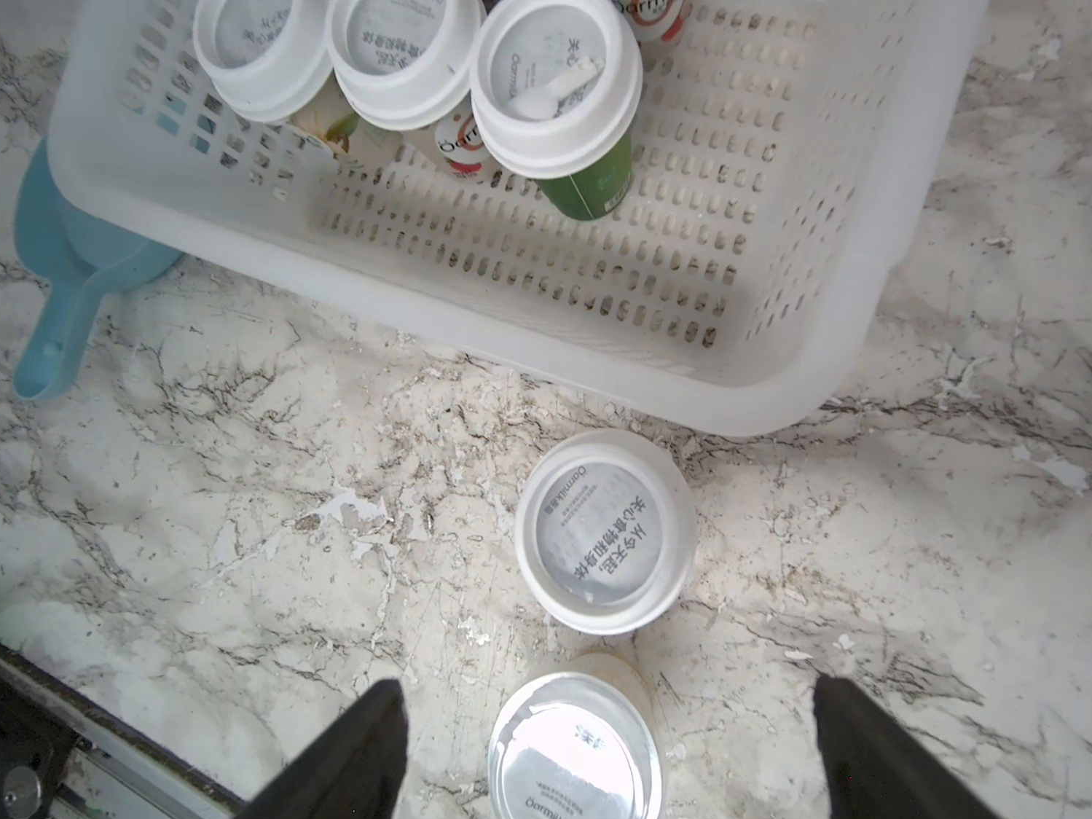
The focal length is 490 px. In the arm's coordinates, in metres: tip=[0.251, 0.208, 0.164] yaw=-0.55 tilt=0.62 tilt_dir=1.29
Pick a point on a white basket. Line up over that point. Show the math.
White basket: at (699, 304)
Going straight down, the gripper lands at: (645, 616)
Error right in the image ~ 0.022 m
Error up in the image ~ 0.136 m
Image right, in the arm's axes = (cos(yaw), sin(yaw)) = (cos(-0.55), sin(-0.55)) = (0.853, -0.523)
Image up, in the arm's axes = (-sin(yaw), cos(yaw)) = (0.523, 0.853)
Move = error right * image right + error up * image up = 0.022 * (0.853, -0.523) + 0.136 * (0.523, 0.853) = (0.090, 0.105) m
New position = tip + move = (0.251, 0.208) + (0.090, 0.105) = (0.341, 0.313) m
Distance to move = sqrt(0.090**2 + 0.105**2) = 0.138 m
Lined up to begin with (within 0.02 m)? 0.138 >= 0.02, so no
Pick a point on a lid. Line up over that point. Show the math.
Lid: at (539, 38)
Going straight down, the gripper lands at: (645, 616)
Error right in the image ~ -0.039 m
Error up in the image ~ 0.205 m
Image right, in the arm's axes = (cos(yaw), sin(yaw)) = (cos(-0.55), sin(-0.55)) = (0.853, -0.523)
Image up, in the arm's axes = (-sin(yaw), cos(yaw)) = (0.523, 0.853)
Move = error right * image right + error up * image up = -0.039 * (0.853, -0.523) + 0.205 * (0.523, 0.853) = (0.074, 0.195) m
New position = tip + move = (0.251, 0.208) + (0.074, 0.195) = (0.325, 0.403) m
Distance to move = sqrt(0.074**2 + 0.195**2) = 0.209 m
Lined up to begin with (within 0.02 m)? 0.209 >= 0.02, so no
